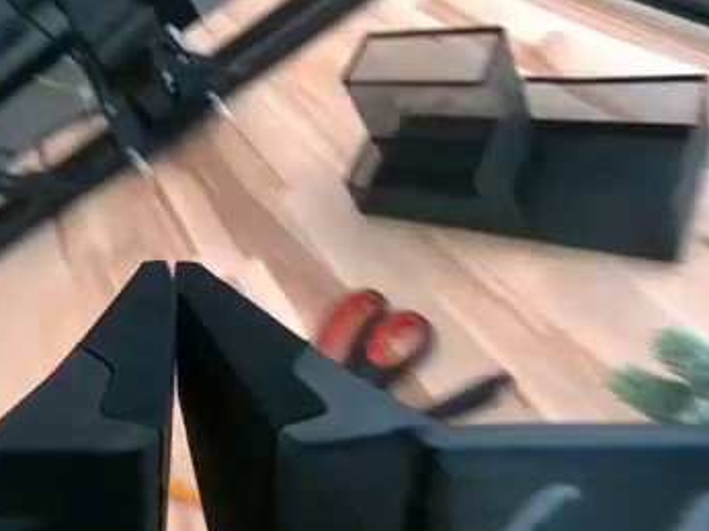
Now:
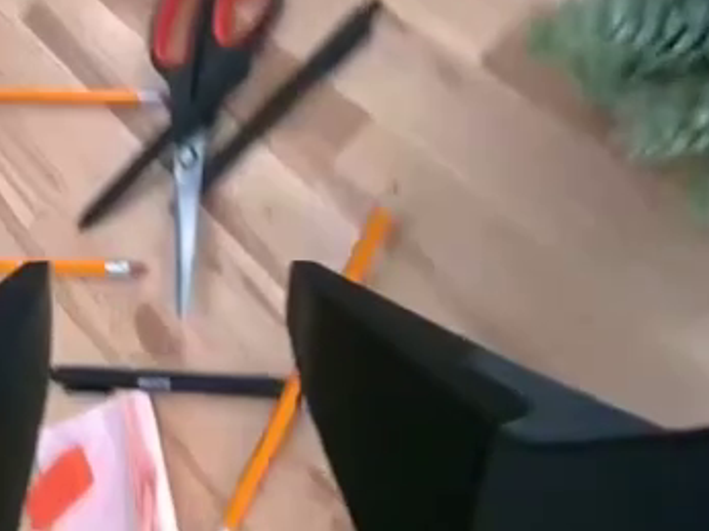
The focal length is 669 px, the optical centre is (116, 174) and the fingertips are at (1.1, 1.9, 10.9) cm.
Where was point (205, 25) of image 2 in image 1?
[363, 343]
